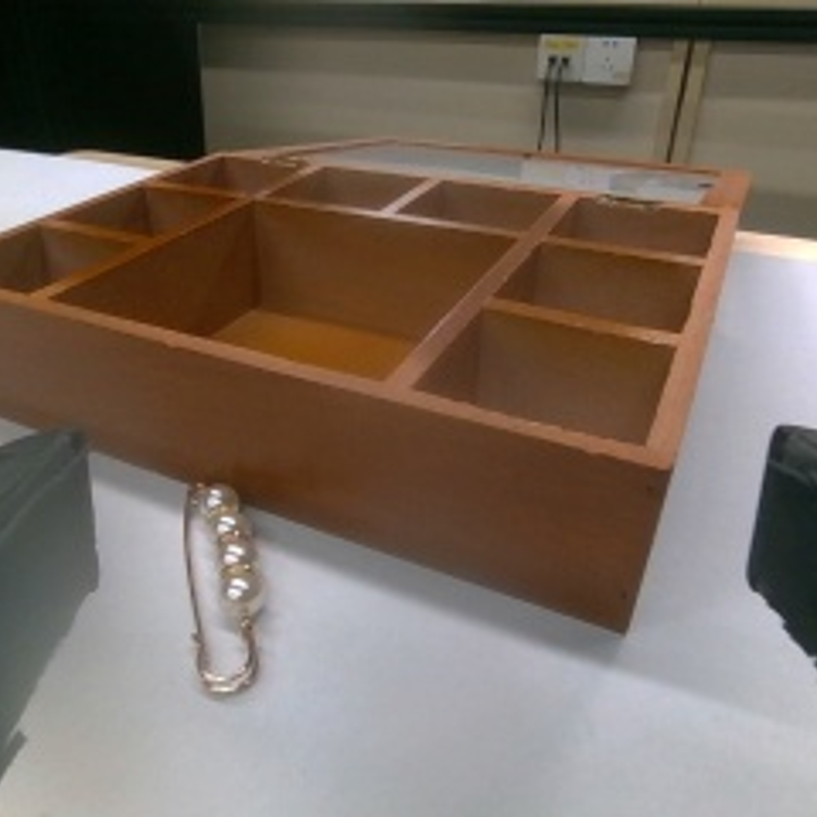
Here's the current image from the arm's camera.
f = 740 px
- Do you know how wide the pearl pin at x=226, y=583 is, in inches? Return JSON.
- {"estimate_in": 0.7}
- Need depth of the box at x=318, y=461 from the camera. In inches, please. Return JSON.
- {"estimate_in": 7.9}
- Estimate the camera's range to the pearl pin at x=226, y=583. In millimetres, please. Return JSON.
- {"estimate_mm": 196}
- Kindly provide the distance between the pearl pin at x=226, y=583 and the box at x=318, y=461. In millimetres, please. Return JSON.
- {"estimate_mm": 40}
